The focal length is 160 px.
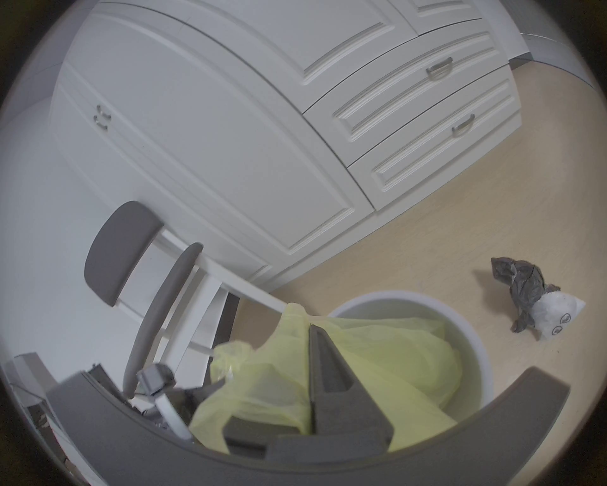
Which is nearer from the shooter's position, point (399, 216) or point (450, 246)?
point (450, 246)

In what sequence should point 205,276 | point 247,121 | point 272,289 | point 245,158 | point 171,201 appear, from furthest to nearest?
point 272,289 > point 171,201 > point 245,158 > point 247,121 > point 205,276

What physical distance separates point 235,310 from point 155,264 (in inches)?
22.52

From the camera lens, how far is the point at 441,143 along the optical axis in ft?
1.149

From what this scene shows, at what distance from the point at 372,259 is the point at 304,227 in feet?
0.832

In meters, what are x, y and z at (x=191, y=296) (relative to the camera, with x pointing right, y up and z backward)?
(-0.220, -0.103, -0.273)

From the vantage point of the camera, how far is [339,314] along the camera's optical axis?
0.210m

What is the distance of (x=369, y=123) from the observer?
1.125ft

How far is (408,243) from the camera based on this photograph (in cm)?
44.8

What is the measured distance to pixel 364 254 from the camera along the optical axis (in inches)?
21.80

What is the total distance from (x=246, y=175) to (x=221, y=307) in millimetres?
855

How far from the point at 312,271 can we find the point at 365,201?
1.199 feet

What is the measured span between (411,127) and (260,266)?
72.2 centimetres

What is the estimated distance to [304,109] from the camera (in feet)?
1.079

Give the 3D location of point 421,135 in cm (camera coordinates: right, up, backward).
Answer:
(32.8, 30.1, -34.5)

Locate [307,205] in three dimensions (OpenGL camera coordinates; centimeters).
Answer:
(1.2, 11.9, -50.4)

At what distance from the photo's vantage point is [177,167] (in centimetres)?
40.3

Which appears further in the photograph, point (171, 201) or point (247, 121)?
point (171, 201)

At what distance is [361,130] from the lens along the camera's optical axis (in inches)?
14.02

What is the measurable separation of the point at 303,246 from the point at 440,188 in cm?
54.2

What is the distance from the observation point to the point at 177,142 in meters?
0.354

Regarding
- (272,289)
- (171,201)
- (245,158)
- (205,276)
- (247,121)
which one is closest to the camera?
(205,276)

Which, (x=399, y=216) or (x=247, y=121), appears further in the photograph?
(x=399, y=216)
